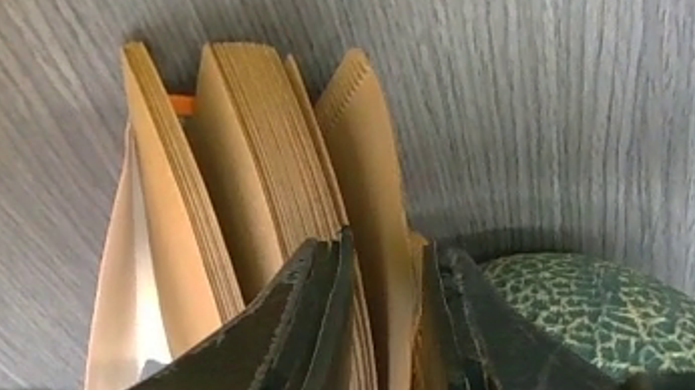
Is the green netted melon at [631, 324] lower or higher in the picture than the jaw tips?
In the picture, the green netted melon at [631, 324] appears lower than the jaw tips.
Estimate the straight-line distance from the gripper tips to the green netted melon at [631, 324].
Estimated at 7 cm.
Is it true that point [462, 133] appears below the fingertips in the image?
No.
